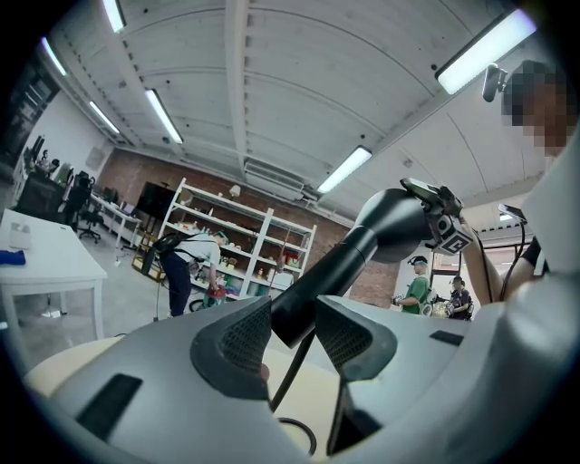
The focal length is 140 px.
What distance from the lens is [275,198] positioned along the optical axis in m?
3.311

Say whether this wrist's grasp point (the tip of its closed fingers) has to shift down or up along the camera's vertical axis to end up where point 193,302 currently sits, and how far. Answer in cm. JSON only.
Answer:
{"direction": "down", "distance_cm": 103.8}

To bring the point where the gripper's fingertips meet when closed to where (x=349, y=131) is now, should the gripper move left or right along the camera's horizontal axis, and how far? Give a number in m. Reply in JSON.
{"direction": "right", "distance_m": 0.734}

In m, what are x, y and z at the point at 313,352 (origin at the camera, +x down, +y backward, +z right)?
(1.648, -1.486, 0.311)

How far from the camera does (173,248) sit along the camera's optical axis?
3.351 ft

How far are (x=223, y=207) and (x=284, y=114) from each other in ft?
7.557

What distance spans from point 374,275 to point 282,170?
398.0 centimetres

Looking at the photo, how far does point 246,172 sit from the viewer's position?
2.718 metres

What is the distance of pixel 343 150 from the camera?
5.725 feet

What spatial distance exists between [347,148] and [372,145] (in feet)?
1.119

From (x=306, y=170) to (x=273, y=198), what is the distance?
3.779 ft

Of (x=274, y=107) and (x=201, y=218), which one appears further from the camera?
(x=201, y=218)

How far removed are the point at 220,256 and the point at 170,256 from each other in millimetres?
1584

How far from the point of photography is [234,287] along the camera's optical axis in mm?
2472

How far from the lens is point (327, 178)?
1940 mm

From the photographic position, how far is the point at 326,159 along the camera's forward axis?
2.021 metres

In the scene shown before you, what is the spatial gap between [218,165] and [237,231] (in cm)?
184.2

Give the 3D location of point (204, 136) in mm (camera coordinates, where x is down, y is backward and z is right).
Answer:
(-1921, -2131, -1726)

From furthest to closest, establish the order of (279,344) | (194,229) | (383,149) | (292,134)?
(194,229) > (292,134) > (279,344) > (383,149)

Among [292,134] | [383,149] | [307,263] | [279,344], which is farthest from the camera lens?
[307,263]

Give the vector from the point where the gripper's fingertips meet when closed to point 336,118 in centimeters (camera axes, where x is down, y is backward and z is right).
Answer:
(-140.1, -117.9, 54.1)

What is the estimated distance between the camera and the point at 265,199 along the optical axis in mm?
3251

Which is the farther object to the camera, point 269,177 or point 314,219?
point 314,219

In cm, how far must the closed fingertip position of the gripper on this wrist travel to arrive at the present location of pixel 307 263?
333.2

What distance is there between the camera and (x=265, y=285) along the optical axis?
243.7 centimetres

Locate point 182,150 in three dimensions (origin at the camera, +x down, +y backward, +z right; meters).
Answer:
(-2.125, -2.697, -2.821)

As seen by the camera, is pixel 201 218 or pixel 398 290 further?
pixel 398 290
